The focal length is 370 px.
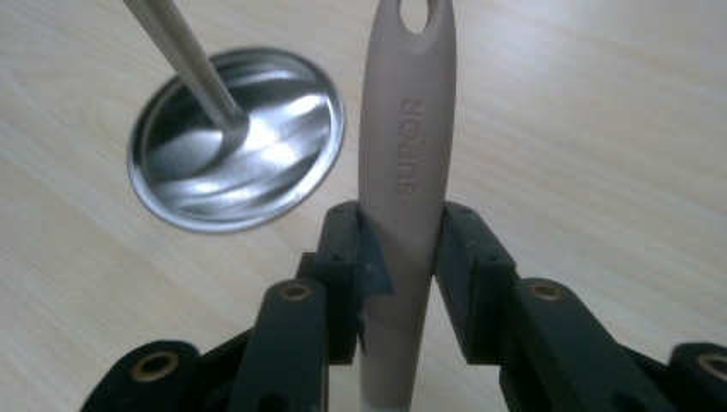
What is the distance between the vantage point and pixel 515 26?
267 millimetres

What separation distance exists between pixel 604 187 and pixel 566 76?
0.082m

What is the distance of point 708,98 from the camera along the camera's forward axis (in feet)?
0.762

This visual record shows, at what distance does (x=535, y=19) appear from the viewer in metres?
0.268

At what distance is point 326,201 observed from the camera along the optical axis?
0.228 meters

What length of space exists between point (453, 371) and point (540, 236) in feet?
0.292

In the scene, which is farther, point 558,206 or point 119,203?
point 119,203

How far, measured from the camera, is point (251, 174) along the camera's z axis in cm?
23.5

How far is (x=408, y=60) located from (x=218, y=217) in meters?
0.183

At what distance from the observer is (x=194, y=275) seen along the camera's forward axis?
0.716 ft

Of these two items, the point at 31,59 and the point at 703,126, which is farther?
the point at 31,59

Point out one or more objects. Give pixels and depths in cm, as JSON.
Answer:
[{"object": "slotted spatula", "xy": [405, 162], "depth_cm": 8.4}]

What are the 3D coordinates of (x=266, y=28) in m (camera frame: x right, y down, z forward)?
(-0.074, -0.139, 0.288)

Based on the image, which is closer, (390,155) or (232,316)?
(390,155)

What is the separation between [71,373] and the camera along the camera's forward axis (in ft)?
0.667

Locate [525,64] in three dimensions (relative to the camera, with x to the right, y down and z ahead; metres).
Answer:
(0.112, -0.098, 0.254)

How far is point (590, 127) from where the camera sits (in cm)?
23.1

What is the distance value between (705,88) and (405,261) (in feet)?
0.872
